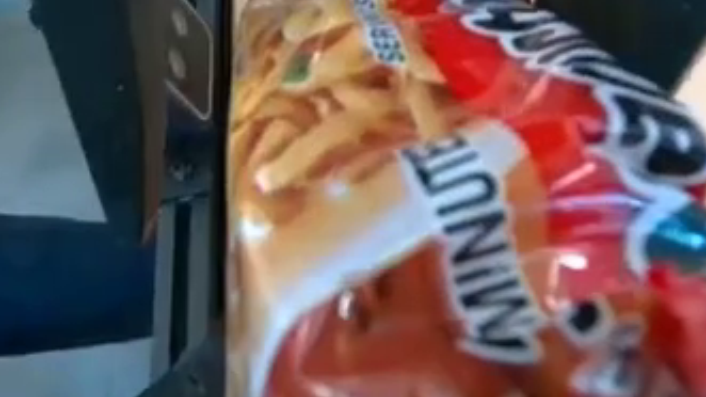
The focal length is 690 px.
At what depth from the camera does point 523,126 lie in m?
0.068

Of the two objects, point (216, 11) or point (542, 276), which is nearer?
point (542, 276)

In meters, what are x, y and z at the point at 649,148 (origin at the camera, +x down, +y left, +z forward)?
(-0.005, -0.028, 0.067)

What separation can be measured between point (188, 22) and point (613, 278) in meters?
0.200

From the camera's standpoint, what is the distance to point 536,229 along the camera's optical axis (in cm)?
6.2

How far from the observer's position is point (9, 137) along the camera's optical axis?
1242mm

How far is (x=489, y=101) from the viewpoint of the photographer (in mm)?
71

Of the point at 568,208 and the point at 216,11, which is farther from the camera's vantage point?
the point at 216,11

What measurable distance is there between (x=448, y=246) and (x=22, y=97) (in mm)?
1399

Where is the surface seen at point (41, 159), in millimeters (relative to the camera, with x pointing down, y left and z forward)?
(-70, 552, 1186)

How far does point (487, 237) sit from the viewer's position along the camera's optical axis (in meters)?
0.061

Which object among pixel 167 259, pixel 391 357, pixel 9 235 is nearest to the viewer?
pixel 391 357

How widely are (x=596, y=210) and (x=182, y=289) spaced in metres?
0.173

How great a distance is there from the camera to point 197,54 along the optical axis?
9.14 inches

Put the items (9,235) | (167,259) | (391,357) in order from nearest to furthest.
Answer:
(391,357)
(167,259)
(9,235)

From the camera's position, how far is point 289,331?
2.40 inches

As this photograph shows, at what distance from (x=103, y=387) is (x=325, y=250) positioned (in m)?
1.006

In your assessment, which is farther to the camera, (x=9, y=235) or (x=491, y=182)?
(x=9, y=235)

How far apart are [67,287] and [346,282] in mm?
679

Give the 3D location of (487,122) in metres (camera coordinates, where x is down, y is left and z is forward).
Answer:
(-0.007, -0.013, 0.069)

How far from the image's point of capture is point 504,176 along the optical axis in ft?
0.211

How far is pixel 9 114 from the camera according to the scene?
1.274m
